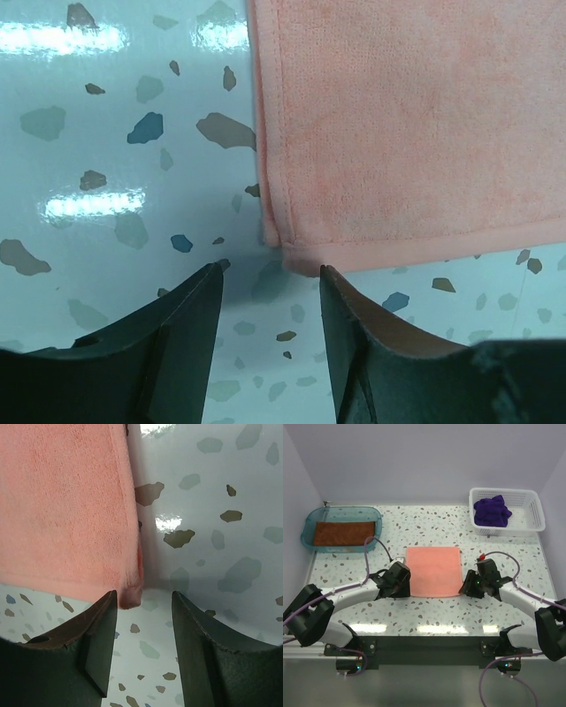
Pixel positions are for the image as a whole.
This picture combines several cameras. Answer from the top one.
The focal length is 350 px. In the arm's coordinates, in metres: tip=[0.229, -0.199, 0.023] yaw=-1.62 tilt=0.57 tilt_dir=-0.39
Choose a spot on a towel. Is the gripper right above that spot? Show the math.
Towel: pixel (407, 132)
Going straight down, the gripper lands at: (264, 258)
Error right in the image ≈ 0.065 m
Error up in the image ≈ 0.057 m
Image right, in the arm's axes = (cos(yaw), sin(yaw)) = (cos(-1.62), sin(-1.62)) = (-0.049, -0.999)
Image up, in the arm's axes = (-sin(yaw), cos(yaw)) = (0.999, -0.049)
Move = error right × image right + error up × image up = 0.065 × (-0.049, -0.999) + 0.057 × (0.999, -0.049) = (0.054, -0.068) m
New position = tip + move = (0.229, -0.199) + (0.054, -0.068) = (0.283, -0.267) m
Length of the move = √(0.054² + (-0.068)²) = 0.087 m
Lined up (within 0.02 m)? 0.087 ≥ 0.02, so no
